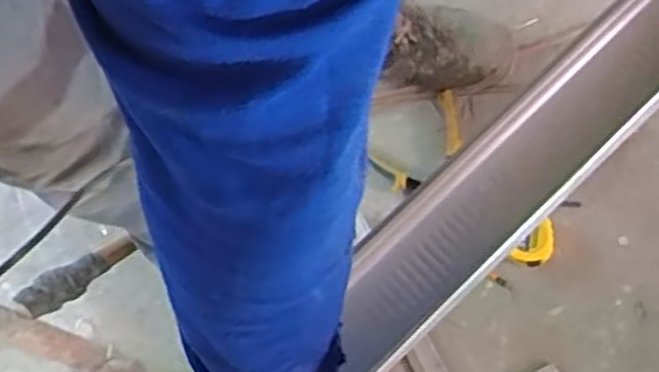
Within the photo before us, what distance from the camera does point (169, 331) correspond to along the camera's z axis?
3.676 ft

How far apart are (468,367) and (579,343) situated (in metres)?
0.15

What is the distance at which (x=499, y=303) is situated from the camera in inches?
40.32

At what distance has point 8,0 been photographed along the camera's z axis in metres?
0.54

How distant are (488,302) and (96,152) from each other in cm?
55.0

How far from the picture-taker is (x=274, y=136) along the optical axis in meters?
0.25

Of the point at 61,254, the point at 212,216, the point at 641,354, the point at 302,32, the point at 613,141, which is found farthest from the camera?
the point at 61,254

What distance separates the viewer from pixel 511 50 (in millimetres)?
1068

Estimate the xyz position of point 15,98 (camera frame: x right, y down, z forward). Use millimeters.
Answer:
(-228, -63, 595)

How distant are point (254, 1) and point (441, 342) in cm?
86.8

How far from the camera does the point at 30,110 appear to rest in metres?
0.61

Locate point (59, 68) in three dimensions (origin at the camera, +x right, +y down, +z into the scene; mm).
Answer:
(-201, -87, 608)

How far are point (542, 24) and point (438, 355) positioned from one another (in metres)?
0.50

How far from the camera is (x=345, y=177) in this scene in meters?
0.27

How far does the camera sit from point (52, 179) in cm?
70.9

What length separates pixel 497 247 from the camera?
21.73 inches

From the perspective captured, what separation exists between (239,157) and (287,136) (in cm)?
1.8

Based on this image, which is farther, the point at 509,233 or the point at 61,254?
the point at 61,254

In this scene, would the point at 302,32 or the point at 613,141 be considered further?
the point at 613,141

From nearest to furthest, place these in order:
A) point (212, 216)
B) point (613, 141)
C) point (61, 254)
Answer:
1. point (212, 216)
2. point (613, 141)
3. point (61, 254)

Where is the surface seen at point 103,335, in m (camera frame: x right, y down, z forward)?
(-0.314, 0.209, 1.110)

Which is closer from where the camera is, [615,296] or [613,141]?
[613,141]
